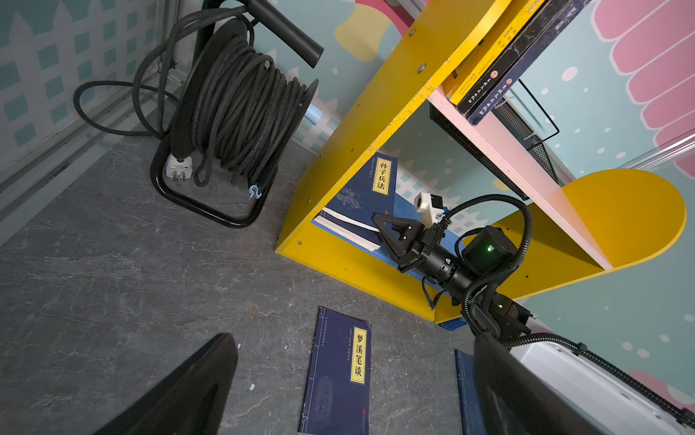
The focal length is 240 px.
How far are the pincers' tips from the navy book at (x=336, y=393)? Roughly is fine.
43 centimeters
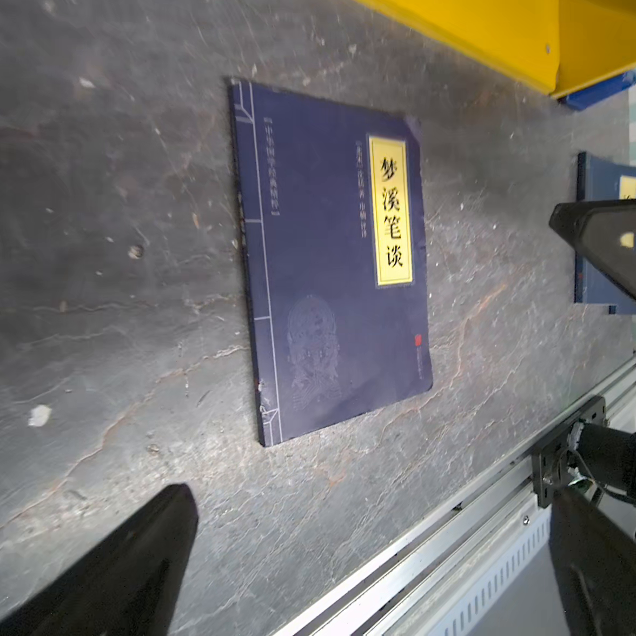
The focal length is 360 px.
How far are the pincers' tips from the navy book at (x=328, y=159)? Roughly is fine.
19 centimeters
